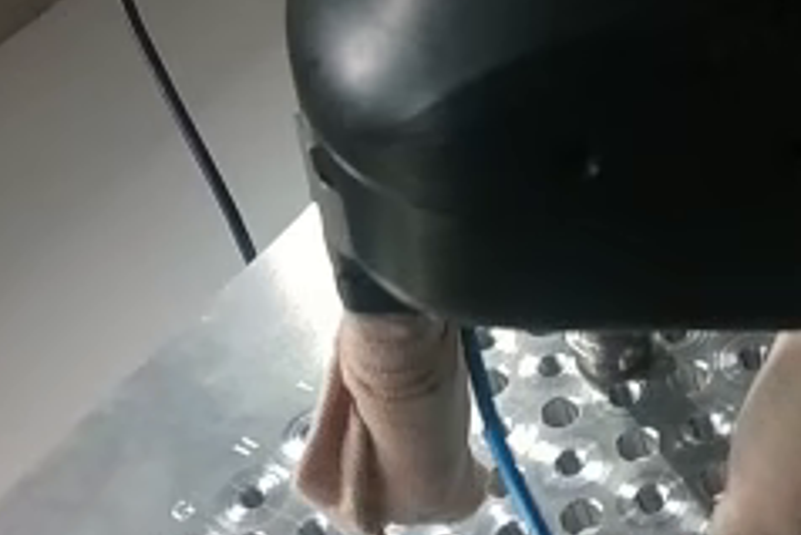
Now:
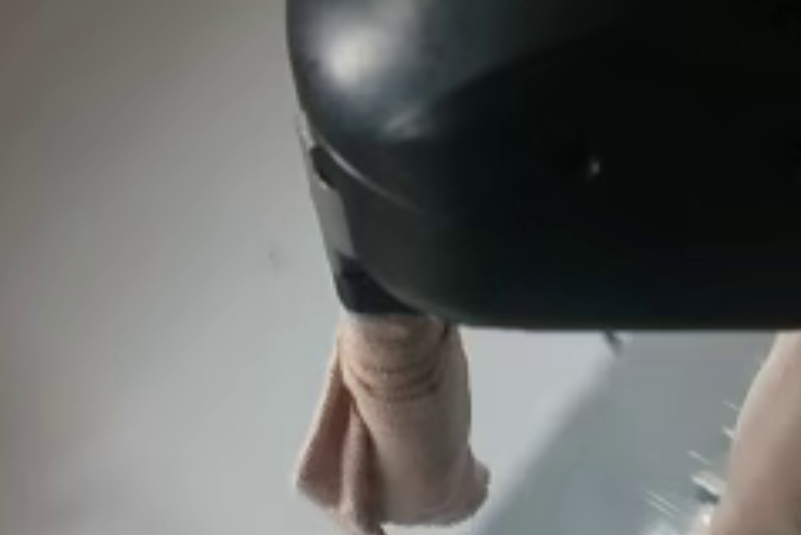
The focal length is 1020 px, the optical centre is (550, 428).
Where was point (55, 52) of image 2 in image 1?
out of view
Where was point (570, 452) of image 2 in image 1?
[145, 402]
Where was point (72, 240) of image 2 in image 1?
out of view
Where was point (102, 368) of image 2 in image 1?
out of view
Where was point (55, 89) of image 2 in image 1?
out of view
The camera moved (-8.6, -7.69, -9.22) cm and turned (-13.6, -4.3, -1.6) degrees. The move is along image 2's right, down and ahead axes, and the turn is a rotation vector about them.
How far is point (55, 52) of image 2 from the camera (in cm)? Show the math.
Match in image 1: out of view, so can't triangulate
Depth ≈ 170.7 cm
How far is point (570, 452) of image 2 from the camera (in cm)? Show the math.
Match in image 1: (145, 402)
Lens distortion: small
With the camera's turn undone = (145, 402) rotated by (13.6, 4.3, 1.6) degrees = (223, 147)
Shift in x = 223 − 570 = -347 px
Pixels from centre = 223 − 550 = -327 px
Depth = (focal length × move right − pixels from centre × move ahead) / shift = (1020 × (-8.6) − (-327) × (-9.22)) / (-347) = (-8772 − 3014.94) / (-347) = -11786.94 / (-347) = 34.0 cm
